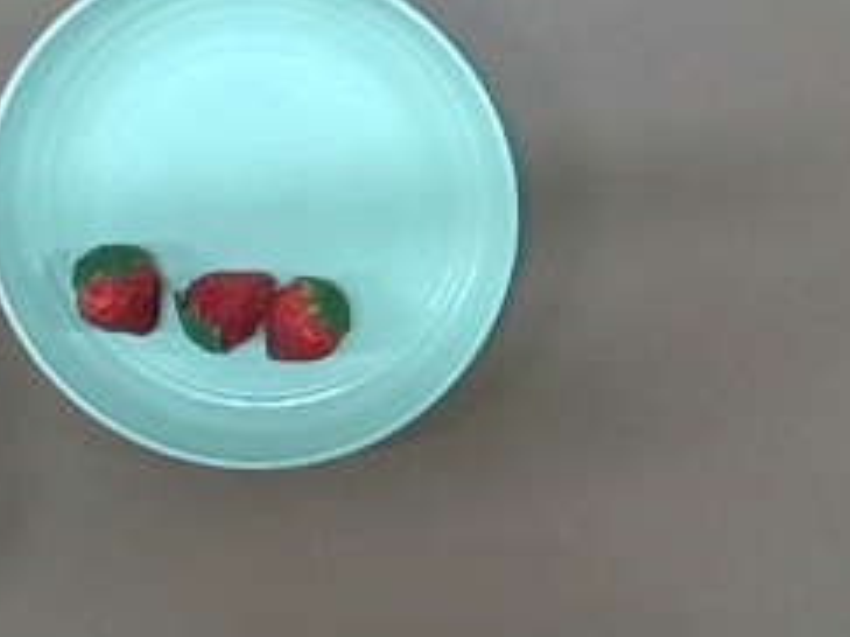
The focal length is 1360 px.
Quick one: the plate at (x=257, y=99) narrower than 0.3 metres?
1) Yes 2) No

1) Yes

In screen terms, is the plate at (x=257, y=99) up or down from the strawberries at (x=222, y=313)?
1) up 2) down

1) up

